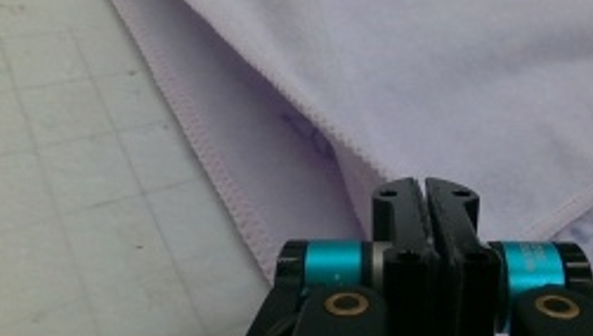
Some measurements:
Range to the towel at pixel [532, 37]? A rough figure will do. Write numbers in words.
twenty-three centimetres
ok so point [426, 285] and point [367, 1], which one is further away from the camera in this shot
point [367, 1]
Checking: how far is point [555, 24] from my camera right now? A rough figure will do. Write numbers in words.
twenty-four centimetres
point [516, 194] vs point [308, 12], which is further away
point [308, 12]
What's the camera's distance to point [555, 220]? A rough figure will do. Write numbers in words.
sixteen centimetres
How much distance separates the camera from point [185, 167]? A rough figure will do. Write numbers in words.
fifteen centimetres
how far is the towel at pixel [532, 37] from point [308, 12] in real life
A rough figure will do. Write numbers in words.
eleven centimetres
